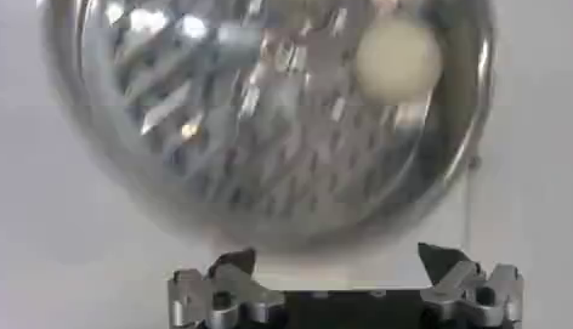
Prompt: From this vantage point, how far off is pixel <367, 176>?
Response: about 33 centimetres

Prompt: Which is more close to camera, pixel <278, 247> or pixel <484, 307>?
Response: pixel <484, 307>

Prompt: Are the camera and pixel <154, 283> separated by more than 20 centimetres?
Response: yes

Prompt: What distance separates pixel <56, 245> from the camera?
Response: about 40 centimetres

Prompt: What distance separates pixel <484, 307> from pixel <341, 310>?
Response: about 5 centimetres

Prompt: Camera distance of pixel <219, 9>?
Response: about 30 centimetres

